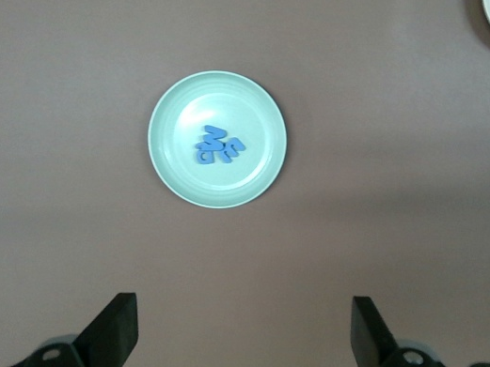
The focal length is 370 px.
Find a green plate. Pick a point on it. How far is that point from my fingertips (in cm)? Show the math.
Where the fingertips would meet: pixel (245, 314), depth ≈ 16.4 cm
Green plate: pixel (176, 106), depth ≈ 53.4 cm
Forward = object depth − fingertip depth = 53.4 − 16.4 = 37.0 cm
Right of the fingertips ≈ -12.4 cm
Down from the fingertips ≈ -16.5 cm
Distance = √(forward² + right² + down²) = √(37.0² + (-12.4)² + (-16.5)²) = 42.4 cm
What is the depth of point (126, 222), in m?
0.573
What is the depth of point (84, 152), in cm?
55.1
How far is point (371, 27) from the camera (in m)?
0.534
